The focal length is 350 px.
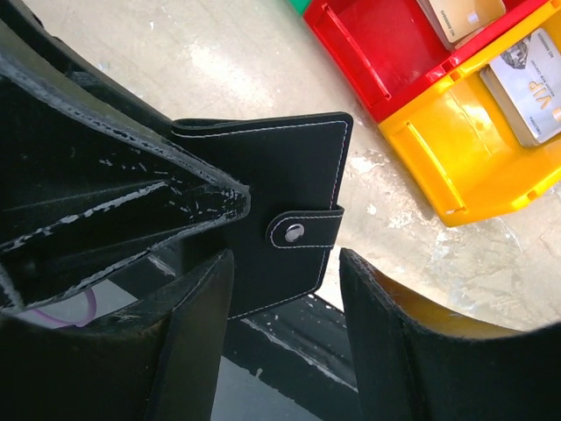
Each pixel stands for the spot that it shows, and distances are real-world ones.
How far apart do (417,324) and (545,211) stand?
36.5cm

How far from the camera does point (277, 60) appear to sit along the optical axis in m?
0.346

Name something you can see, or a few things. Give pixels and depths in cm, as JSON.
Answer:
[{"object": "snap strap", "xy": [302, 230], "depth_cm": 16.1}]

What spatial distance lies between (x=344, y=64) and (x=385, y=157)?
0.326 ft

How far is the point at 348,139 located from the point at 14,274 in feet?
0.407

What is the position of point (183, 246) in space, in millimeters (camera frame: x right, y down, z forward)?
(-42, 12, 138)

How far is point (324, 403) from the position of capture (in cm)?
37.3

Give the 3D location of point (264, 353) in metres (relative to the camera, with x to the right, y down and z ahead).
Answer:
(-0.025, 0.148, 0.371)

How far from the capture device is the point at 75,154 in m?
0.092

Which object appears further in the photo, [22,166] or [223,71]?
[223,71]

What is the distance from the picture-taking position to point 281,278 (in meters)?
0.173

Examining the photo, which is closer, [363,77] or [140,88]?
[363,77]

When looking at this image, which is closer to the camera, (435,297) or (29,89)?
(29,89)

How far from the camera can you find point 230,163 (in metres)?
0.126

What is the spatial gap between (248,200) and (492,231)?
314 mm

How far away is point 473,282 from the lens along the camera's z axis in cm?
35.8

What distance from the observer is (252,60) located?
347mm

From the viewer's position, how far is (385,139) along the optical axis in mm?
347
